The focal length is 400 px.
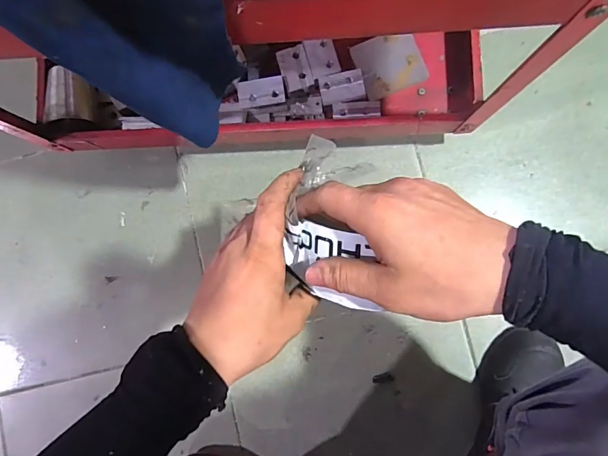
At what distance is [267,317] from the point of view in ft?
0.922

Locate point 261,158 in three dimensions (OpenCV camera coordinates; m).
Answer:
(-0.073, -0.121, 0.701)

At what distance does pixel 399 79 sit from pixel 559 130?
292 mm

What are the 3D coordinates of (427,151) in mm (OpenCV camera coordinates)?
(210, -130, 687)

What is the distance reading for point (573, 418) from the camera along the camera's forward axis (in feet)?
0.847

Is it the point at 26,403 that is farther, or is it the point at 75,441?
the point at 26,403

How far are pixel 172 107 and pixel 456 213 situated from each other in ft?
0.866

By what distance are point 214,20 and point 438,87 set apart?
1.447ft

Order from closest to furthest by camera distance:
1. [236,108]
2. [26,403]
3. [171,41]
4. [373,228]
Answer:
1. [373,228]
2. [171,41]
3. [236,108]
4. [26,403]

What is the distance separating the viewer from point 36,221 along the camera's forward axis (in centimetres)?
73.9

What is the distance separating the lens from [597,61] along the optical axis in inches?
26.56

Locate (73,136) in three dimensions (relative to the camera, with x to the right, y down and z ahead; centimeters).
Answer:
(-34.8, -13.8, 61.1)

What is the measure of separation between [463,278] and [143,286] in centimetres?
61.7

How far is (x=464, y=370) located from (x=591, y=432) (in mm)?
434

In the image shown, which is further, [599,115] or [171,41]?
[599,115]

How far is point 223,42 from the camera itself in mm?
313

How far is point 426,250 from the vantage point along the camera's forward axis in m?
0.224

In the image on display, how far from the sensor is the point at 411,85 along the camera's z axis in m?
0.629

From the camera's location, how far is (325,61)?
0.617m

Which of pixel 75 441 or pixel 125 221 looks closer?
pixel 75 441

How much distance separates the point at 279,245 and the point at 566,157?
0.611 metres

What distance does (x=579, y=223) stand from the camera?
65.9 cm

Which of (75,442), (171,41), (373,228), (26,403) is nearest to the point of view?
(373,228)
